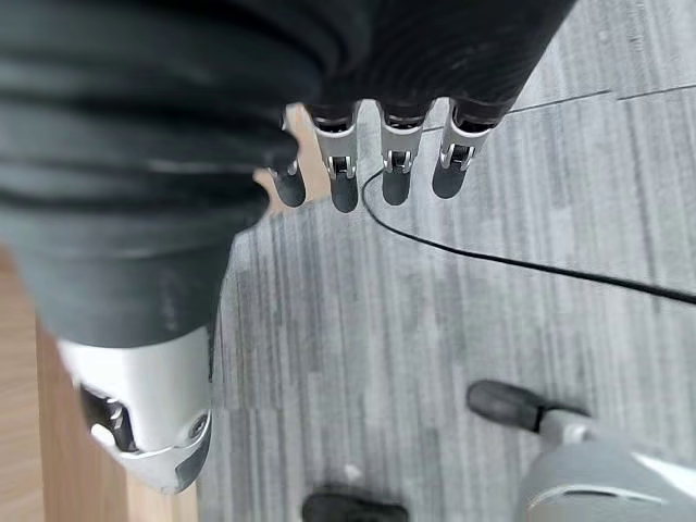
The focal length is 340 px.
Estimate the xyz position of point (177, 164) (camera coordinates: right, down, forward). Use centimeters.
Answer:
(-2.4, -1.8, 5.4)

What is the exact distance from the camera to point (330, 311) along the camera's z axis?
25.79 inches

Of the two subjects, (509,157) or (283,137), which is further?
(509,157)

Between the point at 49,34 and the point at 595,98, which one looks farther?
the point at 595,98

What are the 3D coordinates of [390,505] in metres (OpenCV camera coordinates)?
(0.105, 0.403, 0.606)

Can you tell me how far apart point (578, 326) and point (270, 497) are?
0.632 metres

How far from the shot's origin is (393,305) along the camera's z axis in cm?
62.3

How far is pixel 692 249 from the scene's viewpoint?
51.2cm

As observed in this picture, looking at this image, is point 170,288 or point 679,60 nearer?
point 170,288

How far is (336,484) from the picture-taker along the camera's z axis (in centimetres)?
63.5

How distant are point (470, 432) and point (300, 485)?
1.085ft

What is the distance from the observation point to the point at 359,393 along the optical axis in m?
0.631

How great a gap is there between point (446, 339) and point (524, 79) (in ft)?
1.825

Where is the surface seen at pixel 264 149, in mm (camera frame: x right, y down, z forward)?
(-13, -25, 67)

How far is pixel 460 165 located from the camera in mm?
153

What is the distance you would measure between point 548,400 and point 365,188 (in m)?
0.471

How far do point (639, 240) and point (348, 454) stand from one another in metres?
0.595

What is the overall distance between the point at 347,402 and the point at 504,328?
0.303m

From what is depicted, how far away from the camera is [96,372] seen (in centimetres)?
7.2

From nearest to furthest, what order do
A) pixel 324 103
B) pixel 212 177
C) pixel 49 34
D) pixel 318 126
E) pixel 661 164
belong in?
pixel 49 34
pixel 212 177
pixel 324 103
pixel 318 126
pixel 661 164

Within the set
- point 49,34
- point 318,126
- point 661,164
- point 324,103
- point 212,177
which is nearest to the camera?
point 49,34

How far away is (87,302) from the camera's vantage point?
0.200 ft

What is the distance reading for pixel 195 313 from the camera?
7.3 cm
